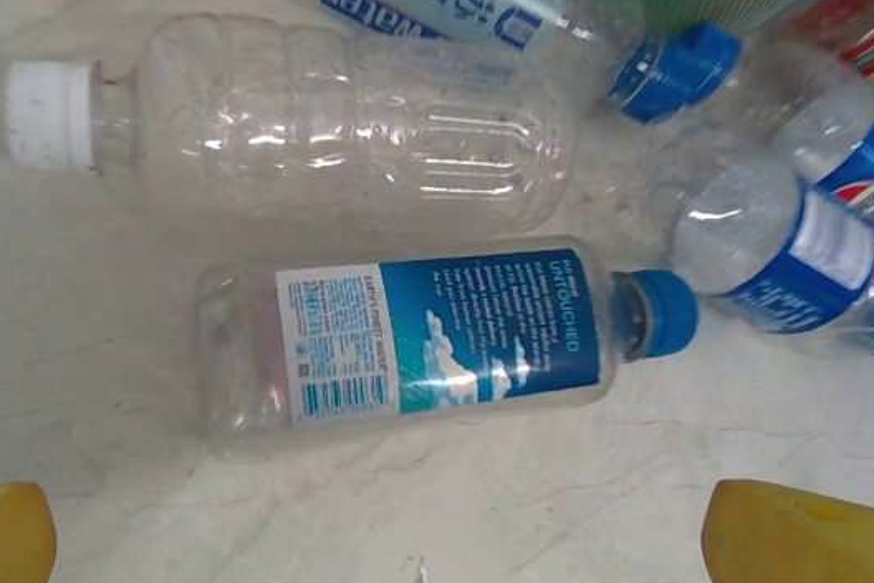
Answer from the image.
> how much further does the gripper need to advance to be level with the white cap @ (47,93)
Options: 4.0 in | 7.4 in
4.0 in
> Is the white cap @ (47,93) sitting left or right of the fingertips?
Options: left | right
left
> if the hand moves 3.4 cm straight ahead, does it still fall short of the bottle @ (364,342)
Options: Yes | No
Yes
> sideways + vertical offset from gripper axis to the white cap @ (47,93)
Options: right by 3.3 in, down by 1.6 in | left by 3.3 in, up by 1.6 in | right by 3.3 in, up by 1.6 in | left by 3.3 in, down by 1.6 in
left by 3.3 in, up by 1.6 in
